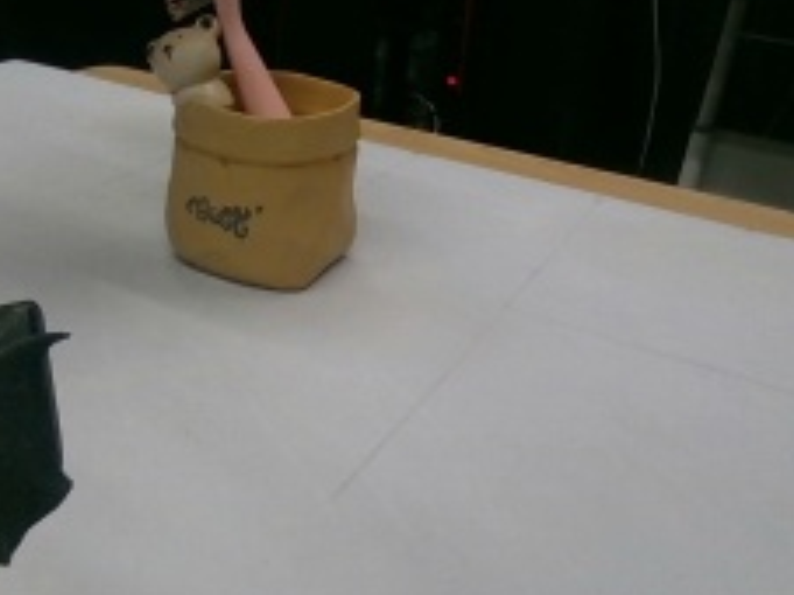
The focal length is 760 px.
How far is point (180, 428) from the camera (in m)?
0.246
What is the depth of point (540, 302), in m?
0.324
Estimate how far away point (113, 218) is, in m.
0.384
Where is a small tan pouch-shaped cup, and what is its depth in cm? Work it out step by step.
Location: (260, 208)
Opposite edges: (174, 177), (352, 184)
Size in the image = √((352 - 174)² + (184 - 177)²) = 178 px
Actual size ≈ 7.5 cm
Distance from the camera = focal length · actual size / size in the image = 760 · 7.5 / 178 = 32.0 cm
